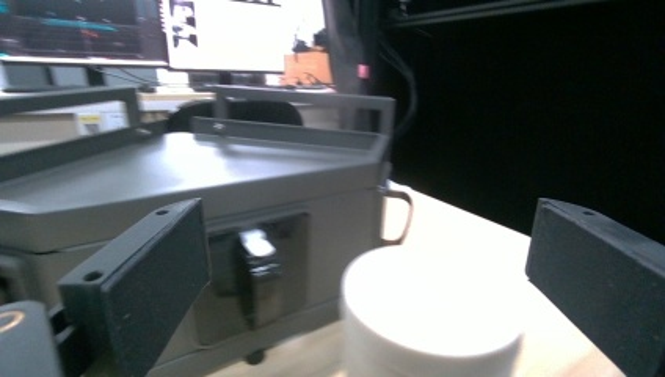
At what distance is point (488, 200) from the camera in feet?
4.323

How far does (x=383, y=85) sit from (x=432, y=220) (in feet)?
3.797

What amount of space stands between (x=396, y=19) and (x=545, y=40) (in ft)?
1.948

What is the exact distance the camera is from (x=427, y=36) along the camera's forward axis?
1422 mm

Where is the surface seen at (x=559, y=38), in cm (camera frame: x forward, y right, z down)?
(102.0, 68.2, -45.4)

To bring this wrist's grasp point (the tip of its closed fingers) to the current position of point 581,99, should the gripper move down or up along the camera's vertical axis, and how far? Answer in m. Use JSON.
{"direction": "up", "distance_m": 0.273}

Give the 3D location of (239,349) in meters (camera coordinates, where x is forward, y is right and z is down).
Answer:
(0.233, -0.064, 0.110)

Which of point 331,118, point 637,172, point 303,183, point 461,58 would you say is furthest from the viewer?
point 331,118

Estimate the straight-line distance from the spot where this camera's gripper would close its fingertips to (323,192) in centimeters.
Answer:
13.3

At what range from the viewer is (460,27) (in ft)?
4.240

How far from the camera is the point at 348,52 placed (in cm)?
145.7

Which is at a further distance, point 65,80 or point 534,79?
point 65,80

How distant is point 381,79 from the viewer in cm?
154.3

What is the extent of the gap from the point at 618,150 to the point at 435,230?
81.5 cm

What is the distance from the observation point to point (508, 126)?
1209mm

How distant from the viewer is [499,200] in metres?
1.282

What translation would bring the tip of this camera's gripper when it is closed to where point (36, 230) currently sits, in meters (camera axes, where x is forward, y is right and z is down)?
(0.046, -0.149, 0.012)

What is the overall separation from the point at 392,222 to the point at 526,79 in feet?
3.006

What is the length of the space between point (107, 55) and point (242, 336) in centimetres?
172.3

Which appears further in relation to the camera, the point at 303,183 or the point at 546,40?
the point at 546,40

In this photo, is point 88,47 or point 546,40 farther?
point 88,47

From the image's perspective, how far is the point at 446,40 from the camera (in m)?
1.355

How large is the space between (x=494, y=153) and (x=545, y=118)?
21.0 centimetres

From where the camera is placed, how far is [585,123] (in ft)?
3.306

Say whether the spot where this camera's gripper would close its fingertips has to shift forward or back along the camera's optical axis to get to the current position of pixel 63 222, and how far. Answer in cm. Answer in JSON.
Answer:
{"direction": "forward", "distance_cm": 5.1}

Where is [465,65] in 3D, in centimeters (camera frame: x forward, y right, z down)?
(131.2, 51.0, -47.9)

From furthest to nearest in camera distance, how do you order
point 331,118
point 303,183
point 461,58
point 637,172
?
point 331,118 → point 461,58 → point 637,172 → point 303,183
